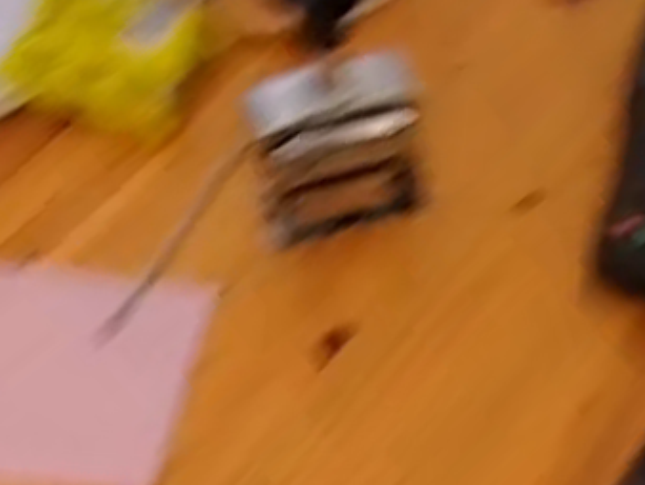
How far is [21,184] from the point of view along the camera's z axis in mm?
563

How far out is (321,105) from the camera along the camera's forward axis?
489mm

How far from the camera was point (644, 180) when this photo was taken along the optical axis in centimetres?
50.3

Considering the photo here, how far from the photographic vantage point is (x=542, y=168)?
54.4cm

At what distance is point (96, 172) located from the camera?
566mm

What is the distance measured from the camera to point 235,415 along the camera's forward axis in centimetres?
48.5

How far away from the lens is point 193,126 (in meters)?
0.570

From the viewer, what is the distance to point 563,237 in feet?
1.727

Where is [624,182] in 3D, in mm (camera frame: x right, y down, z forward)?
(121, -24, 505)

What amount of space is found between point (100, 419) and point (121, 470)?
0.96 inches

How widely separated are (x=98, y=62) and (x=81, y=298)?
11.1cm

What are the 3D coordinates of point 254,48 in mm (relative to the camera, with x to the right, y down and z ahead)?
(-29, -86, 576)

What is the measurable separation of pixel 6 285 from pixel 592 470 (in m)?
0.244

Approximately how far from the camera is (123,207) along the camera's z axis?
1.857 feet

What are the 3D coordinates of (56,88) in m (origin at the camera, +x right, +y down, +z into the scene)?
(-0.114, -0.066, 0.572)
